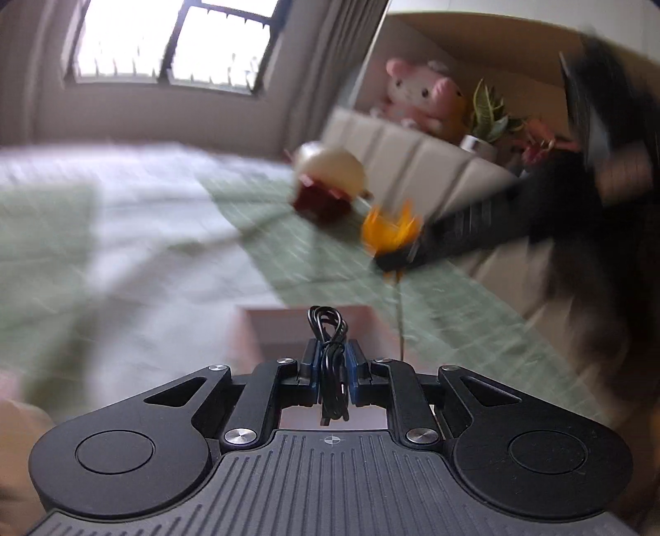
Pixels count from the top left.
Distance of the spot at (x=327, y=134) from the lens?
about 1.28 m
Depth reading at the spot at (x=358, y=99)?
about 1.26 m
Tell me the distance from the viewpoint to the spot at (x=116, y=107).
about 1.32 m
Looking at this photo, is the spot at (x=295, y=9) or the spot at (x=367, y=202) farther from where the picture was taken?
the spot at (x=295, y=9)
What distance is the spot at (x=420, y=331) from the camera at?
about 0.52 m
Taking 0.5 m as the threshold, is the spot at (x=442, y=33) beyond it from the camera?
yes
